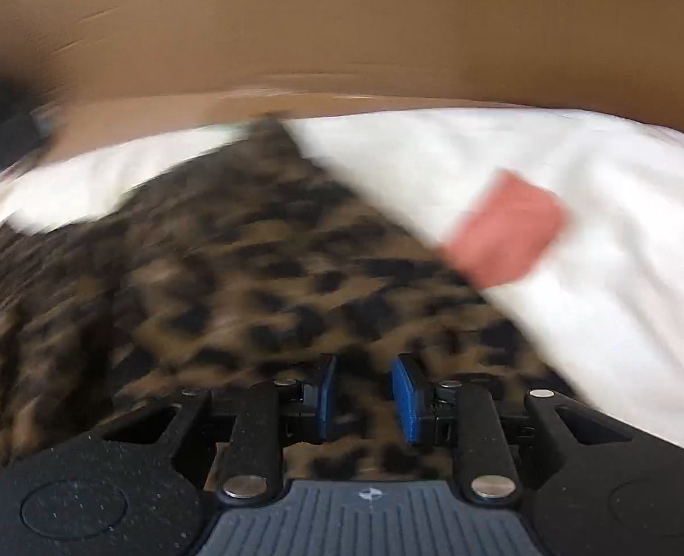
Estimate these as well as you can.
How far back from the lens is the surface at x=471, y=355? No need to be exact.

Approximately 16 centimeters.

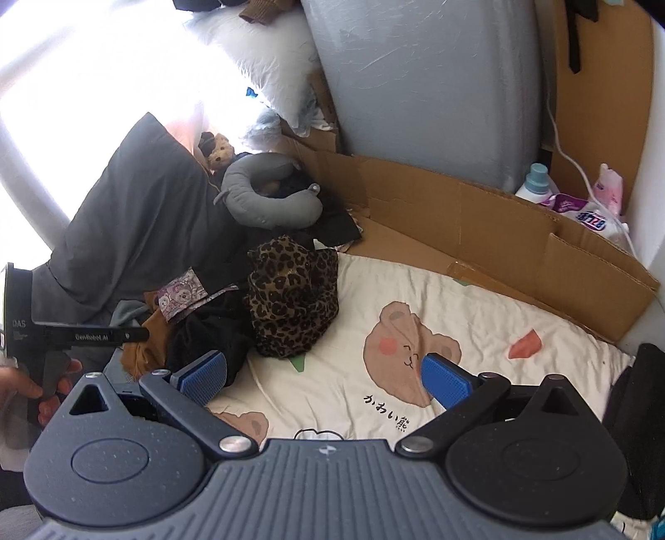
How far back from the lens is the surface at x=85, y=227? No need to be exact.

Approximately 63 centimeters.

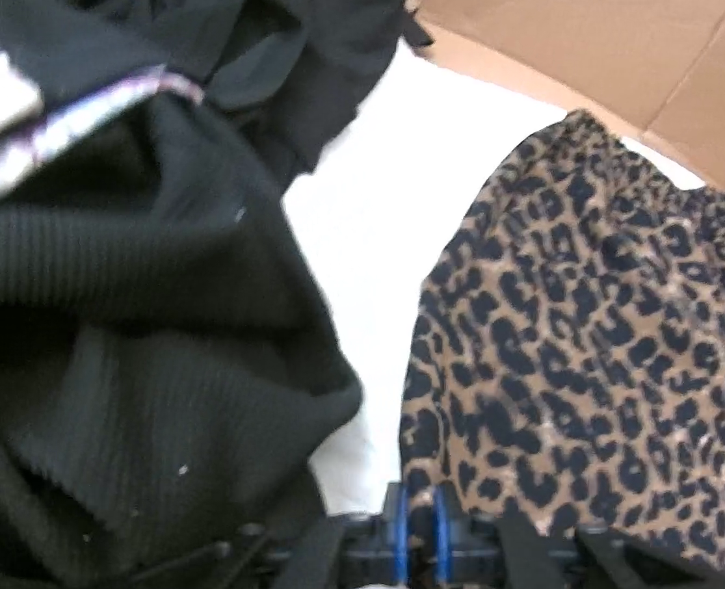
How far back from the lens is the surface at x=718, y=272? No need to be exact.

Approximately 29 centimeters.

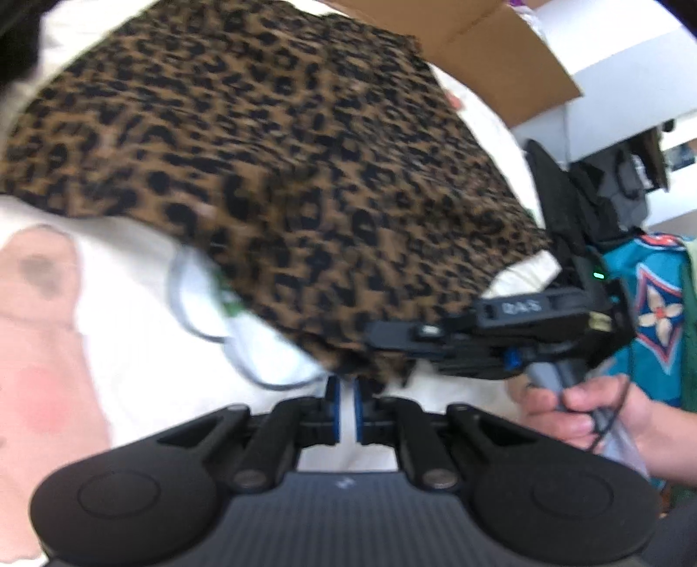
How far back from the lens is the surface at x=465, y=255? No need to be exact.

Approximately 32 centimeters.

